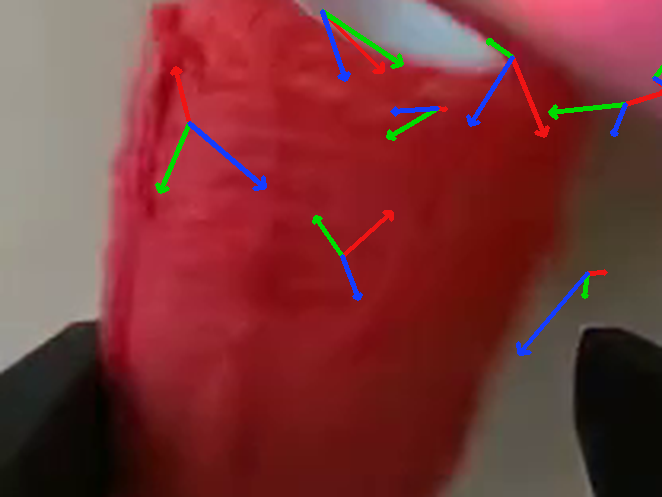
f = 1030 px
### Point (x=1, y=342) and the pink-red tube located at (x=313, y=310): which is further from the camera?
Point (x=1, y=342)

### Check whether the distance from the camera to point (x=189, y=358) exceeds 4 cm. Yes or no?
Yes

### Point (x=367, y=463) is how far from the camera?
9.6 cm

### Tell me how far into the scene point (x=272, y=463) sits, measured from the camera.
9.5 cm

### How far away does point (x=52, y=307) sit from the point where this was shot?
13.3 cm

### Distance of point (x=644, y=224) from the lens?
12.3 cm

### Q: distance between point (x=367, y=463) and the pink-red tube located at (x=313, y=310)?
1.7 cm

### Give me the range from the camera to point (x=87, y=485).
9.1 cm

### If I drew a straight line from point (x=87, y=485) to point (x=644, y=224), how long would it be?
7.0 cm

